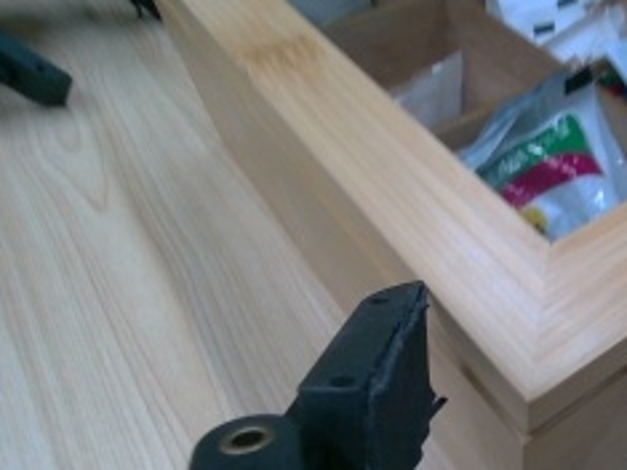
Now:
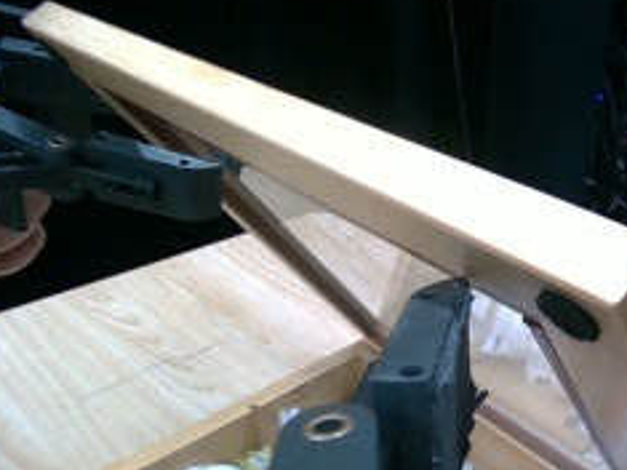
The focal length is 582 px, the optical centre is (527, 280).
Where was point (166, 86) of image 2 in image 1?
moved
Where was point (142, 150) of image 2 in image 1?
moved
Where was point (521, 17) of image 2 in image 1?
out of view
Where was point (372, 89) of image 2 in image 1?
out of view
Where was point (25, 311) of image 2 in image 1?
out of view
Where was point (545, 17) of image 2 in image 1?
out of view
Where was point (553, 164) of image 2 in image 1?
out of view
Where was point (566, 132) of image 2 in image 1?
out of view
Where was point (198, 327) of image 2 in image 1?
out of view
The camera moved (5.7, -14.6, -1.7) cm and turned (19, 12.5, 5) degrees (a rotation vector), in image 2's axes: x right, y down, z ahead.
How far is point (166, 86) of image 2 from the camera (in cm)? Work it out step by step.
In image 1: it moved, so can't triangulate
Depth by eye ≈ 15.8 cm
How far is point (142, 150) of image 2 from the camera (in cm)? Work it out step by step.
In image 1: it moved, so can't triangulate
Depth by eye ≈ 19.6 cm
